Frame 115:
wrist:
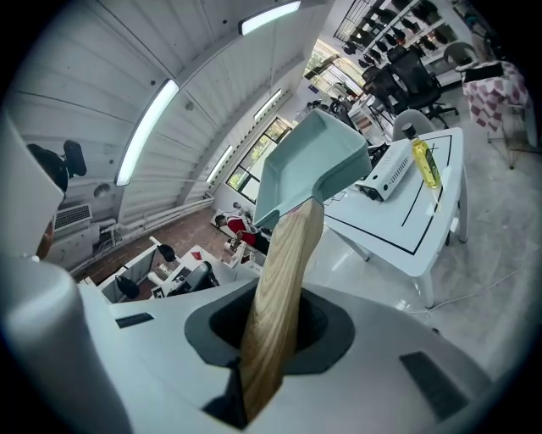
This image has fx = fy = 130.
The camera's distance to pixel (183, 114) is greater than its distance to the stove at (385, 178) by 3.6 ft.
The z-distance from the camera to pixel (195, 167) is 9.6 ft.
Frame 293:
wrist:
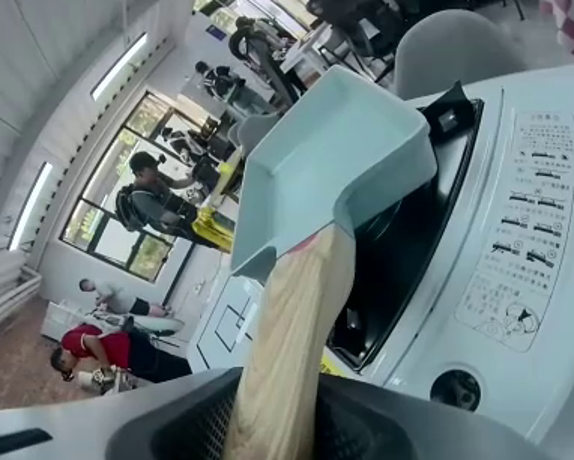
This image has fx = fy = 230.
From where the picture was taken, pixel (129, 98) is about 12.3 ft away.
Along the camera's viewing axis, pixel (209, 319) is 1.6 ft out.
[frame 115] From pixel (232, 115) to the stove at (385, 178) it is 11.8 ft.
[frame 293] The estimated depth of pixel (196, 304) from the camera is 9.9 ft.
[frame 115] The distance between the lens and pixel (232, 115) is 8.7 ft.
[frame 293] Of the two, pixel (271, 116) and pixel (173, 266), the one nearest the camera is pixel (271, 116).
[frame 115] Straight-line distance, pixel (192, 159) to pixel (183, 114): 4.1 ft.
